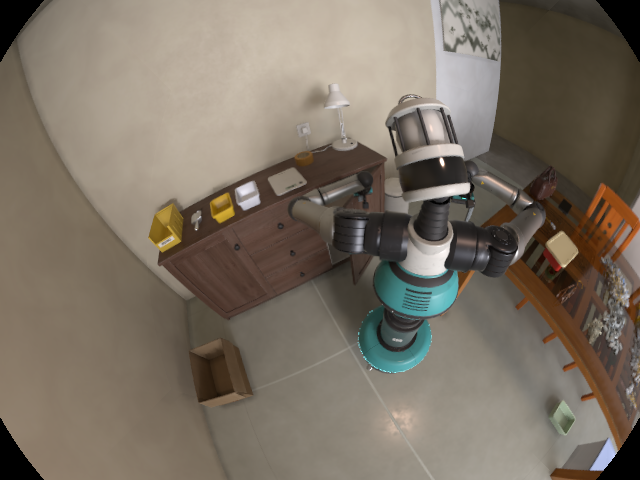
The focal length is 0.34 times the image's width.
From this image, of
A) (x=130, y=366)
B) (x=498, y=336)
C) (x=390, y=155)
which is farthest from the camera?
(x=390, y=155)

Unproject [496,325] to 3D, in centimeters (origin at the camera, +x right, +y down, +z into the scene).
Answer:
(121.8, 59.0, 109.7)

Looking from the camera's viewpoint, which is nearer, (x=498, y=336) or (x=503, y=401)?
(x=503, y=401)

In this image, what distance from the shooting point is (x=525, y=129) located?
223.7 centimetres

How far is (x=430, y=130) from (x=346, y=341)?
1302mm

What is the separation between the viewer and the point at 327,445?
870 millimetres

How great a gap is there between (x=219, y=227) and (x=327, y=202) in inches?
22.98

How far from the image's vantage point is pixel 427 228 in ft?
1.300

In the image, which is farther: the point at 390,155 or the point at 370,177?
the point at 390,155

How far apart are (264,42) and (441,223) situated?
4.052ft

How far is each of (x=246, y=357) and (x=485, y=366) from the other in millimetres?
1603

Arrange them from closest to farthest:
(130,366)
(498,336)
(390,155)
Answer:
(130,366) < (498,336) < (390,155)

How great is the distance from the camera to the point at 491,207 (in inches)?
70.35

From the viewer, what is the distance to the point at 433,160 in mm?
304

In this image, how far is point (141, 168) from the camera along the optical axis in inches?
37.18

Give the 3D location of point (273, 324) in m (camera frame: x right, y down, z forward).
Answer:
(-0.332, 0.604, 1.474)

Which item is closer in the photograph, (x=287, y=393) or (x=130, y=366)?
(x=130, y=366)

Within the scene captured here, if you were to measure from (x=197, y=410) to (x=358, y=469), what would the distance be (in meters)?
1.087

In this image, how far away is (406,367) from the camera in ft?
2.706

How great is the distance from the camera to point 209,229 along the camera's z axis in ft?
3.375

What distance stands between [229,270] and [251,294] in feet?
0.996

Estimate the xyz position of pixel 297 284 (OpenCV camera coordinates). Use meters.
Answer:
(-0.164, 0.324, 1.578)

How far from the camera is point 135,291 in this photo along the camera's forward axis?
42.58 inches
